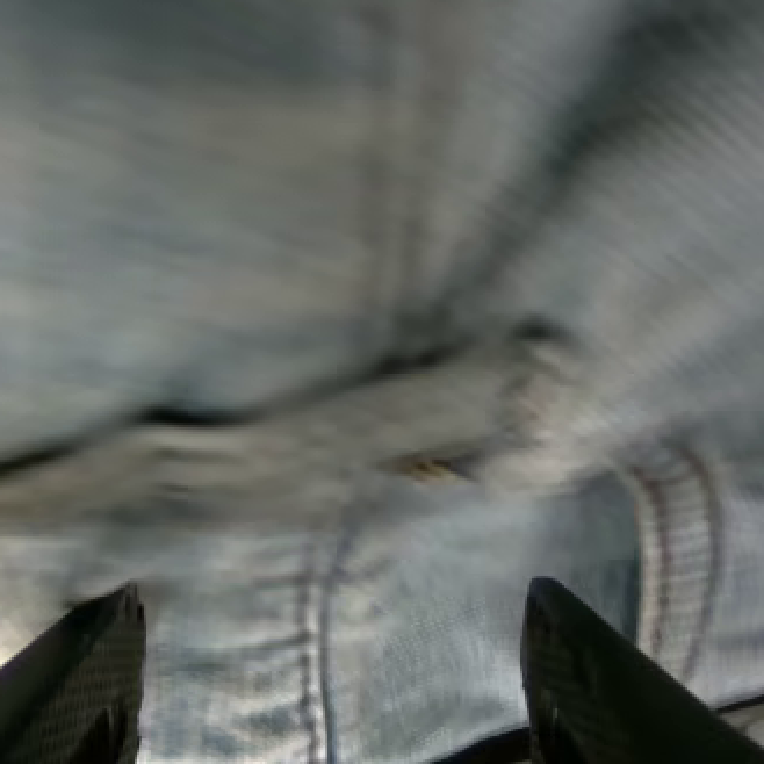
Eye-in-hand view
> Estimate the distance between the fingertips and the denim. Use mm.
The denim is located 62 millimeters from the end effector's fingertips.
